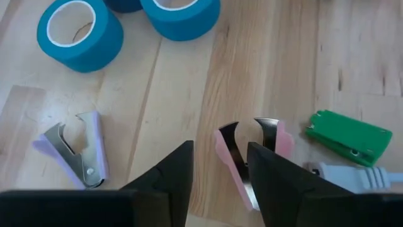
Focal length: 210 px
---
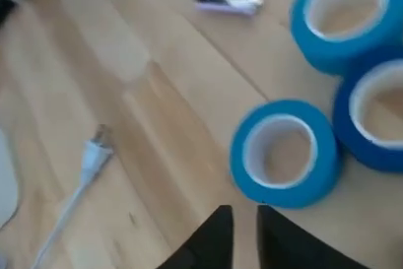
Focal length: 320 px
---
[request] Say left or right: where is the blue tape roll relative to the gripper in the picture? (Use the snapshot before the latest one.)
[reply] left
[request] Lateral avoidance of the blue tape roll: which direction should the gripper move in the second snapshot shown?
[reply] left
